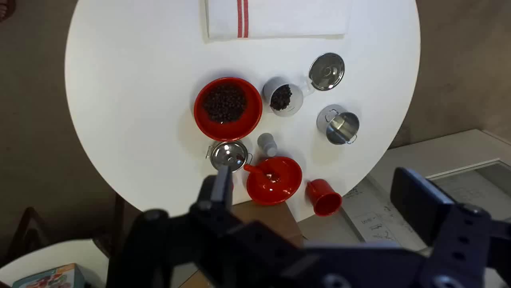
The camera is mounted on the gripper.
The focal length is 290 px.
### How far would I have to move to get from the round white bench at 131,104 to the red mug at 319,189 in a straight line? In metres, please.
approx. 0.554 m

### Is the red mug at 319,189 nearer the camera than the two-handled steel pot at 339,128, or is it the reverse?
the two-handled steel pot

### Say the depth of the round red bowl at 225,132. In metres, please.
approx. 0.723 m

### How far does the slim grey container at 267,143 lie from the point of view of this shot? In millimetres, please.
approx. 758 mm

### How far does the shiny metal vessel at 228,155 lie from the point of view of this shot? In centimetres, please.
approx. 75.4 cm

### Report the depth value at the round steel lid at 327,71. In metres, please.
approx. 0.738 m

